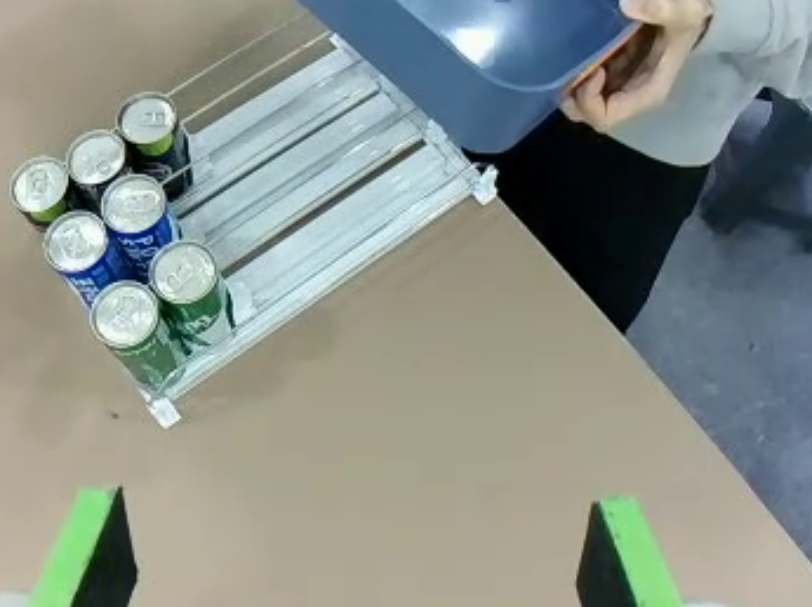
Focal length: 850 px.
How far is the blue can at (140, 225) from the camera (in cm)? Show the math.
True span ≈ 4.7 cm
Edges: (113, 236), (170, 213)
Span in pixels = √((170 − 113)² + (236 − 213)²) = 61 px
Depth = focal length × true span ÷ span in pixels = 850 × 4.7 ÷ 61 = 65.5 cm
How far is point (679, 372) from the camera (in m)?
1.680
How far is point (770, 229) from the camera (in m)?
1.797
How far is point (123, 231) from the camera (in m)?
0.636
